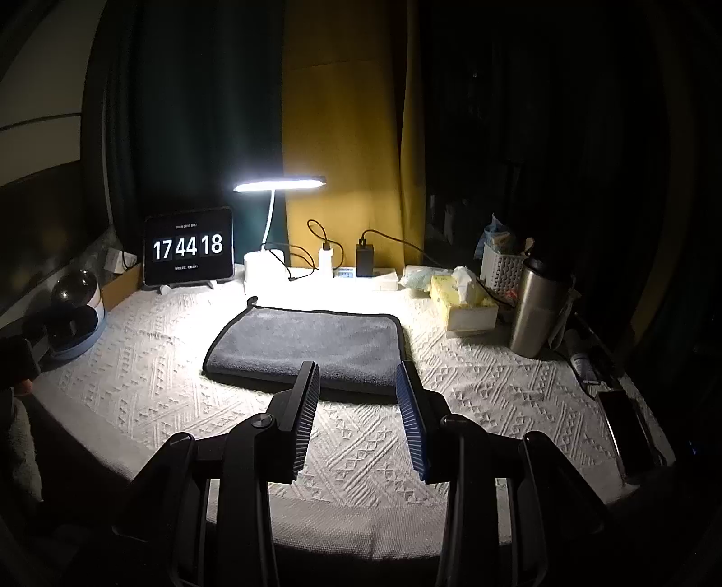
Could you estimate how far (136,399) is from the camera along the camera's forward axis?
29.1cm

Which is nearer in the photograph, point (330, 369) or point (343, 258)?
point (330, 369)

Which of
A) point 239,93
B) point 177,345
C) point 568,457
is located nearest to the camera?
point 568,457

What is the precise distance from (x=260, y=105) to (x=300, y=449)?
0.67m

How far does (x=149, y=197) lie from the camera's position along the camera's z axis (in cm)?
57.2

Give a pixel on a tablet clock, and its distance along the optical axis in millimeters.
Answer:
[188,247], 586 millimeters

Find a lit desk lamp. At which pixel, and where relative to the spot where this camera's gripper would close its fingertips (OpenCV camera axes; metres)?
[280,185], offset (-0.130, -0.218, 0.295)

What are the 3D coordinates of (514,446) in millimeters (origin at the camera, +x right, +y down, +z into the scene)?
(49, 47, 67)

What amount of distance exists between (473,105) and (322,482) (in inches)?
29.79

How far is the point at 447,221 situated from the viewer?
636 mm

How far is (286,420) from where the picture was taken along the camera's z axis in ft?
0.26

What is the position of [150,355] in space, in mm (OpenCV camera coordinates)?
(-360, 105, 376)

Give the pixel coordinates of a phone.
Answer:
(627, 429)

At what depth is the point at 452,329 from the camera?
1.476 feet

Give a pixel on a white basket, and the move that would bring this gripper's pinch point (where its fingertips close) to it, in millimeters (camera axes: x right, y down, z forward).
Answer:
(501, 271), offset (310, -88, 417)

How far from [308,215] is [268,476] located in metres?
0.61

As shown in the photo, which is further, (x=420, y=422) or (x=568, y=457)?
(x=568, y=457)

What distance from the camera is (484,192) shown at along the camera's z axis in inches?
23.25

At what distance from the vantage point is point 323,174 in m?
0.56

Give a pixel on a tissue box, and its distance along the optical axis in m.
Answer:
(465, 303), 0.427 m

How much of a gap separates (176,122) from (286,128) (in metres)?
0.32

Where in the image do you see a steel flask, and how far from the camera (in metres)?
(537, 307), 0.369 metres

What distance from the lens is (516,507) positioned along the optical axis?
51mm
